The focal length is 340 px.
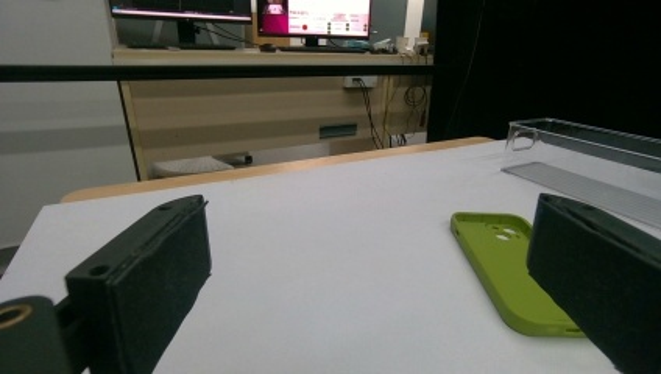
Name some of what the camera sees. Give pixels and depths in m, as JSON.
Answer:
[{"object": "case", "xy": [507, 270], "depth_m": 0.279}]

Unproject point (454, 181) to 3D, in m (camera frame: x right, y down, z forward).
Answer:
(0.171, -0.008, 0.469)

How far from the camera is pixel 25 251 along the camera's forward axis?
0.952ft

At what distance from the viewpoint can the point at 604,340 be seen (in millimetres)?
73

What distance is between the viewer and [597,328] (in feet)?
0.245

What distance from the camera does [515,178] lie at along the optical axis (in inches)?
19.19

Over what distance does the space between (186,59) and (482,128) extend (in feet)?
4.029

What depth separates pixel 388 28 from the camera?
99.54 inches

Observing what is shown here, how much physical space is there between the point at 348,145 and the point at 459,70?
0.633 meters

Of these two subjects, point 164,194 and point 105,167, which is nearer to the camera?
point 164,194

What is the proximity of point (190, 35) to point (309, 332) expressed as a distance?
1.836 meters

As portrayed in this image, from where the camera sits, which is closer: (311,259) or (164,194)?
(311,259)

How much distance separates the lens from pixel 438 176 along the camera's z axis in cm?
48.5

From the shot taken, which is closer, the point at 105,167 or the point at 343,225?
the point at 343,225

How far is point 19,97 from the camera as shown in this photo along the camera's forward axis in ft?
3.568

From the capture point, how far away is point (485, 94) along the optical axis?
54.99 inches

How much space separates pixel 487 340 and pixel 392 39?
6.870 ft

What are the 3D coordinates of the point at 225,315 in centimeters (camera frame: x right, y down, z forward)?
(-7.2, 8.7, 22.9)
